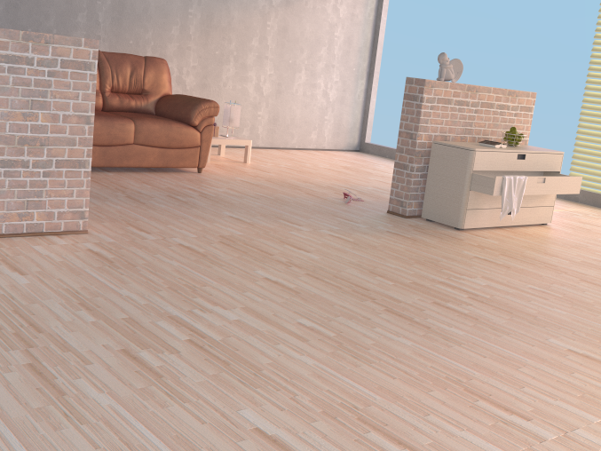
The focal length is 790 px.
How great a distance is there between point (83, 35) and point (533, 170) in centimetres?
459

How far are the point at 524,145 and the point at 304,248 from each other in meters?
2.82

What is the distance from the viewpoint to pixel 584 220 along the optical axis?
22.7ft

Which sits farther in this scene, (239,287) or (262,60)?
(262,60)

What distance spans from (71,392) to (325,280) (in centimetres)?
181

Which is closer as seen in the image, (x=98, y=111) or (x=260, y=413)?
(x=260, y=413)

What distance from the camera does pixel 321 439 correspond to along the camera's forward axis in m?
2.30

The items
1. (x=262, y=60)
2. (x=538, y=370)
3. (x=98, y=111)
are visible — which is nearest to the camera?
(x=538, y=370)

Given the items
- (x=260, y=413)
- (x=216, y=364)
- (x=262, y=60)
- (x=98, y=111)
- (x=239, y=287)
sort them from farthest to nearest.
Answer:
(x=262, y=60) > (x=98, y=111) > (x=239, y=287) > (x=216, y=364) > (x=260, y=413)

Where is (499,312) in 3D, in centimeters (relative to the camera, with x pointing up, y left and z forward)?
(-42, -97, 380)

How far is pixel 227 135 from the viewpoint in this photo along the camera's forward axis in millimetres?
8171

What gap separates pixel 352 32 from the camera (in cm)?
1004

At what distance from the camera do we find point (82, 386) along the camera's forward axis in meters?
2.47

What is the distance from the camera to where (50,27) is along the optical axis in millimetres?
7669

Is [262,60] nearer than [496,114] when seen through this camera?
No

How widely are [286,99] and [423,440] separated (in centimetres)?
761

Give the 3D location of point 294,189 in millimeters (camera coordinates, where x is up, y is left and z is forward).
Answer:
(309, 52, 6770)

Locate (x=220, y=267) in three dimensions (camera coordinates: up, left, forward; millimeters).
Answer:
(-215, 407, 4025)

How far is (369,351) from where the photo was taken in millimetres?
3066

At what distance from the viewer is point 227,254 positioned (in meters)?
4.31

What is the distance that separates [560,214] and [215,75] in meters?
4.11

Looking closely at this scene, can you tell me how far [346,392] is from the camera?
265 cm

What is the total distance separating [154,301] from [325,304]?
773mm
